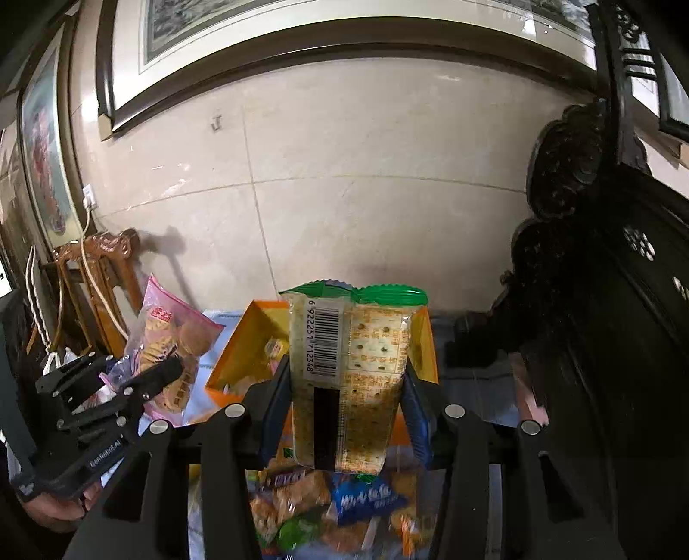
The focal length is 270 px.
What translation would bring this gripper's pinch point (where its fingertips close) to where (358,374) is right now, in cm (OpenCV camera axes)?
(0.4, -0.5, -3.0)

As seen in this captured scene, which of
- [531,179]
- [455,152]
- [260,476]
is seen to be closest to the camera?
[531,179]

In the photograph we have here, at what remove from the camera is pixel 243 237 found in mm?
508

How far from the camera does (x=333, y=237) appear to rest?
1.566ft

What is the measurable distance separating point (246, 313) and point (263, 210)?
0.642 feet

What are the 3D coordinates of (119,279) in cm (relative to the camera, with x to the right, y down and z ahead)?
(-80.2, -4.7, 68.3)

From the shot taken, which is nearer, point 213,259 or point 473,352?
point 473,352

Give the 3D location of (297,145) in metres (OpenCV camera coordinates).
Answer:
(-0.080, -0.242, 0.383)

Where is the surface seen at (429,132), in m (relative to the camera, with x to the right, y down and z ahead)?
(0.126, -0.244, 0.336)

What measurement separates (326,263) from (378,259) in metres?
0.10

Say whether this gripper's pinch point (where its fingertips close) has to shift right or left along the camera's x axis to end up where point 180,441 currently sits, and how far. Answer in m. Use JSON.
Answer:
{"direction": "left", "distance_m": 0.053}

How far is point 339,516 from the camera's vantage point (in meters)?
0.25

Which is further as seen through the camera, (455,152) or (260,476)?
(455,152)

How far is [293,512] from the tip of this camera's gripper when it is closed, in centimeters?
29.7

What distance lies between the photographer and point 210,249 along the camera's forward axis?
54.2 centimetres

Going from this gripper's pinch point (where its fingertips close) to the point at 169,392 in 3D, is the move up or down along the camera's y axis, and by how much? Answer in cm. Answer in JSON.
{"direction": "down", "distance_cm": 4.0}

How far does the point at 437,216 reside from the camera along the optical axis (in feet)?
1.36

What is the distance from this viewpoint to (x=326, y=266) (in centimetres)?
51.7

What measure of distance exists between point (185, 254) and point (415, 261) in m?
0.54

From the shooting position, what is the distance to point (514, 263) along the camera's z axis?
1.128 ft

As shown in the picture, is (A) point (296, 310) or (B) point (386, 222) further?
(B) point (386, 222)

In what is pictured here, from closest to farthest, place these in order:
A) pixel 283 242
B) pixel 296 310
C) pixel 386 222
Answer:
pixel 296 310 → pixel 386 222 → pixel 283 242

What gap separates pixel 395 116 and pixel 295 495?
0.56m

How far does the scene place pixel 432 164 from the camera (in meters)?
0.37

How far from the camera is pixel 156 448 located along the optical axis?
0.05m

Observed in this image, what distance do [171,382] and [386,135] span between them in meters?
0.41

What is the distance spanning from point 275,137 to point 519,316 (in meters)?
0.52
